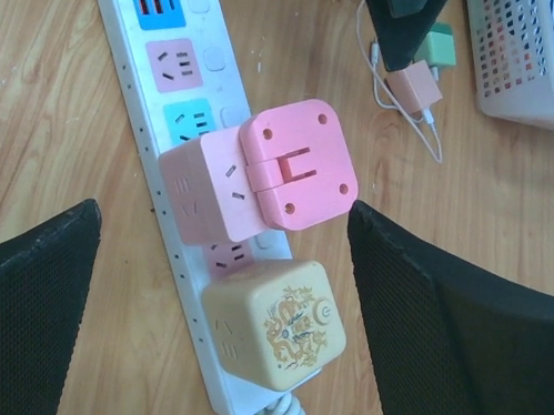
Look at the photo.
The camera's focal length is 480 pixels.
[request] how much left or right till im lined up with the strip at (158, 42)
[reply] 4.8 cm to the left.
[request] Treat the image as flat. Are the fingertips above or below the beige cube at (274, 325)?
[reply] In the image, the fingertips are above the beige cube at (274, 325).
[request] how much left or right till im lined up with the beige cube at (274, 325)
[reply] 2.3 cm to the right.
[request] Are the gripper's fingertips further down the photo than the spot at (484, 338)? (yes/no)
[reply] No.
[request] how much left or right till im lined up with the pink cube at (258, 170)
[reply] 1.4 cm to the right.
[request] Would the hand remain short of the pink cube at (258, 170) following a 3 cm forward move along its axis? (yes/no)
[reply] Yes.
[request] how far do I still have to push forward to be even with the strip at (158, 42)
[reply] 17.1 cm from the fingertips.
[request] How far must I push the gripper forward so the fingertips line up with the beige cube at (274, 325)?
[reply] Close to 1.0 cm.
